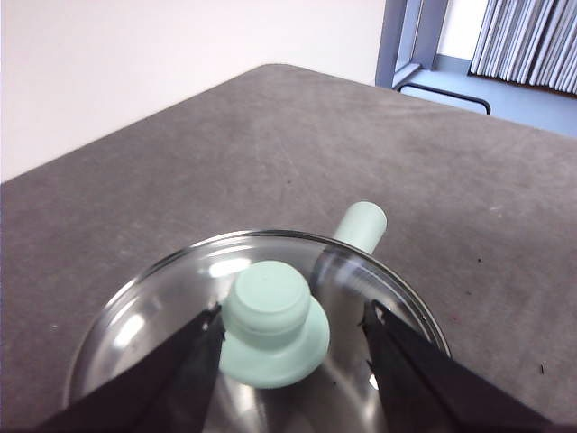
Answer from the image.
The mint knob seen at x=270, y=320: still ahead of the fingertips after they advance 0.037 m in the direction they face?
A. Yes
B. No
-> B
